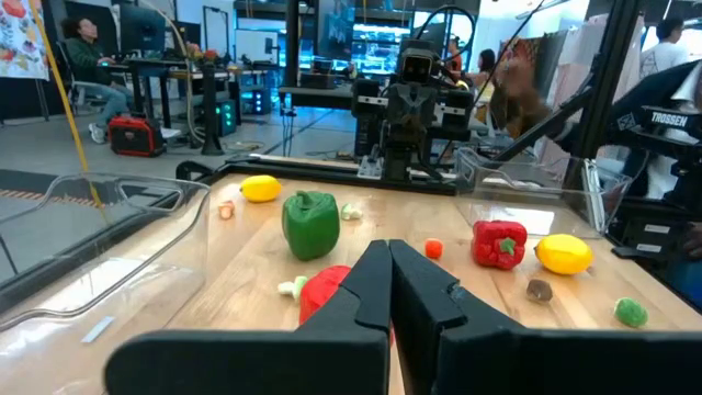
Query: How wide must the gripper open to fit around the red pepper at 498,235?
Result: 65 millimetres
Query: How wide must the gripper open to fit around the green pepper at 310,212?
Result: 71 millimetres
